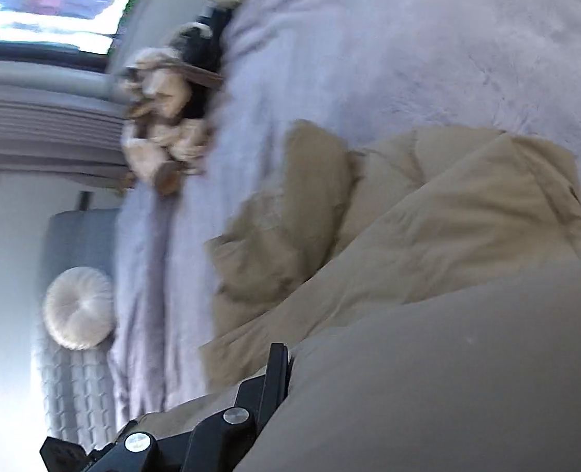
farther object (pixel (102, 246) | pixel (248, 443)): pixel (102, 246)
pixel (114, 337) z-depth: 116.8 centimeters
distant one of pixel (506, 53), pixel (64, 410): pixel (64, 410)
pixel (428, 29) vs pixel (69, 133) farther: pixel (69, 133)
